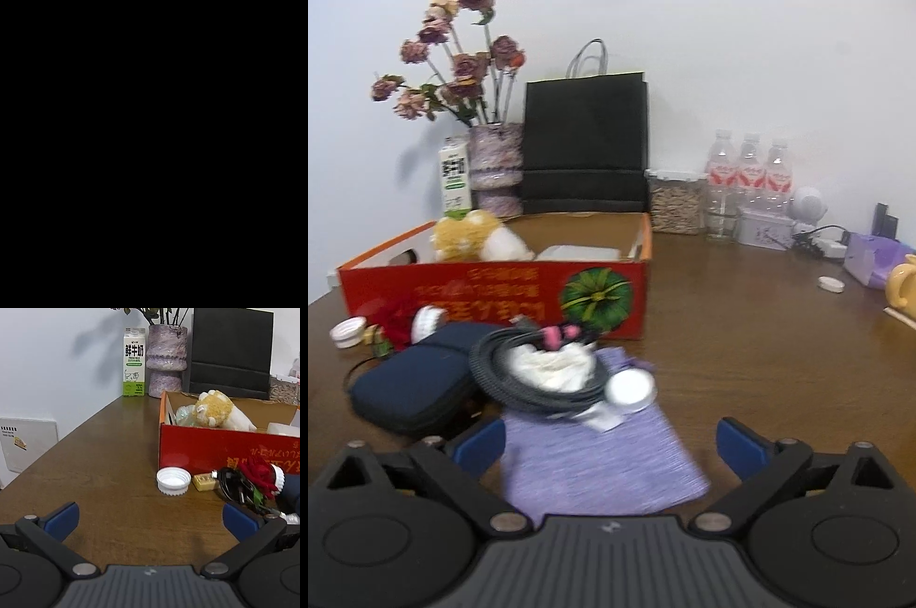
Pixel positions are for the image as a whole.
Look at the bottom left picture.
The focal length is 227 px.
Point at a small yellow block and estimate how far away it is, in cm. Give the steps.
Position in the image: (206, 481)
Edges: (193, 484), (216, 480)
Size in the image = sqrt((216 - 193)^2 + (484 - 480)^2) = 23 px
Real size ≈ 2.9 cm
Distance = focal length * real size / size in the image = 227 * 2.9 / 23 = 28.6 cm
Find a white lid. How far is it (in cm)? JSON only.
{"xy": [173, 481], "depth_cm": 26.6}
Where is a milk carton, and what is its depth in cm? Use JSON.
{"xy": [134, 362], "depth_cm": 71.0}
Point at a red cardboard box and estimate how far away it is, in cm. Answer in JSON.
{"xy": [244, 451], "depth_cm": 27.4}
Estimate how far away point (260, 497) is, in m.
0.229
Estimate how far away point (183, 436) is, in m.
0.273
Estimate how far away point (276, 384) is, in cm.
63.3
